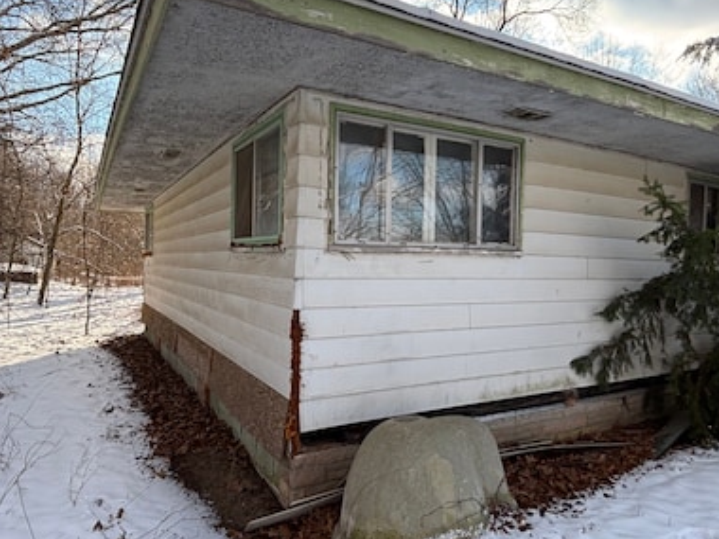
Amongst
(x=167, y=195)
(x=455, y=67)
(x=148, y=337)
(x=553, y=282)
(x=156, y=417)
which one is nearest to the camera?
(x=455, y=67)

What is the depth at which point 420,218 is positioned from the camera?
3809 millimetres

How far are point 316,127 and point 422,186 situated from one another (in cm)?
97

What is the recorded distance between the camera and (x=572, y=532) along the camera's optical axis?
10.0ft

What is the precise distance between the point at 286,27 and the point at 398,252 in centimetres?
176

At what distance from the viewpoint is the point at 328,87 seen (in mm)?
3308

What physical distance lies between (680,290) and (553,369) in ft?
4.35

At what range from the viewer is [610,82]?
346cm

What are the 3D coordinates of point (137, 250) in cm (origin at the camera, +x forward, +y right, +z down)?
(2510, -1143, -97)

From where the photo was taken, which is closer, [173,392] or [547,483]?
[547,483]

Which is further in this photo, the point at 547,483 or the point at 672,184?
the point at 672,184

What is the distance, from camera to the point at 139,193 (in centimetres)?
876

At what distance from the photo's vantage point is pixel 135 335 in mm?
11288

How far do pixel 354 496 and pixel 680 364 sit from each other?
3513 mm

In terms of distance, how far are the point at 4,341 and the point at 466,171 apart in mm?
11039

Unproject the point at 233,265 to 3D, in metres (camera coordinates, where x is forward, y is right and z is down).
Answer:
(4.74, -1.22, -0.04)

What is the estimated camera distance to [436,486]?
2.89m

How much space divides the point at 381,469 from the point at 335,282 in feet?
4.14

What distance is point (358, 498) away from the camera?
9.64 feet

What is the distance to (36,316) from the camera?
550 inches

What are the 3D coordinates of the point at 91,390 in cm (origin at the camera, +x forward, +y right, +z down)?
(680, -373, 169)

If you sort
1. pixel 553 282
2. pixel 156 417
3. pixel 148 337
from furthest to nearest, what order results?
pixel 148 337 > pixel 156 417 > pixel 553 282
